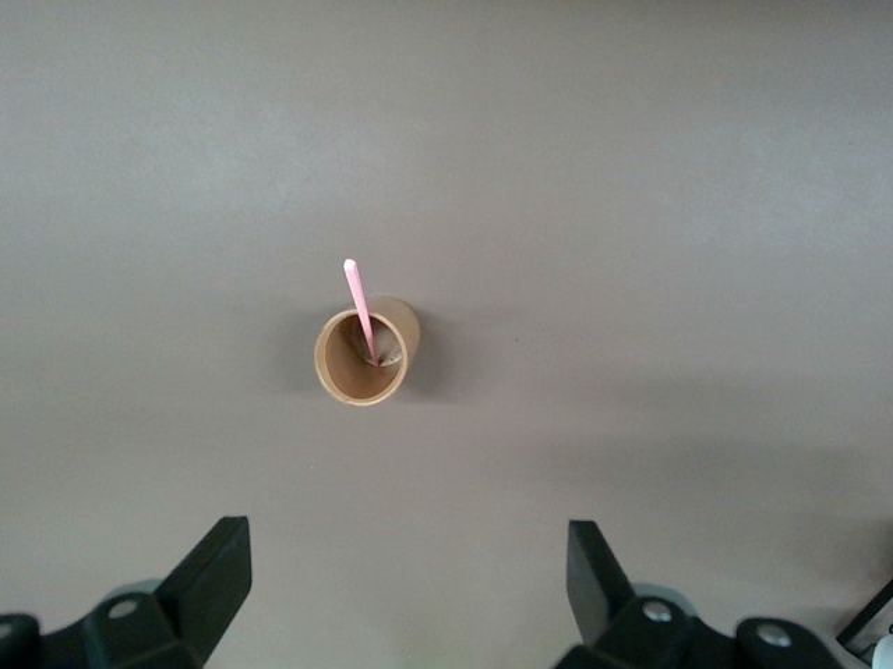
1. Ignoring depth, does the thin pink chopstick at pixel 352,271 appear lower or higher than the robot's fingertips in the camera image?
Higher.
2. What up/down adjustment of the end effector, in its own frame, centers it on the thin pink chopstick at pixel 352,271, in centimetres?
Up 8.0 centimetres.
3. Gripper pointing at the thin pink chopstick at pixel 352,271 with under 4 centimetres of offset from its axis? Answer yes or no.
No.
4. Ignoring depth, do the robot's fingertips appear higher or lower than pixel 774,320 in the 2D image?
Lower.
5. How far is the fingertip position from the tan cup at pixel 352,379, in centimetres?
35.3 centimetres.
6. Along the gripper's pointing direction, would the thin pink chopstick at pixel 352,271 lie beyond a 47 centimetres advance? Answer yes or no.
No.
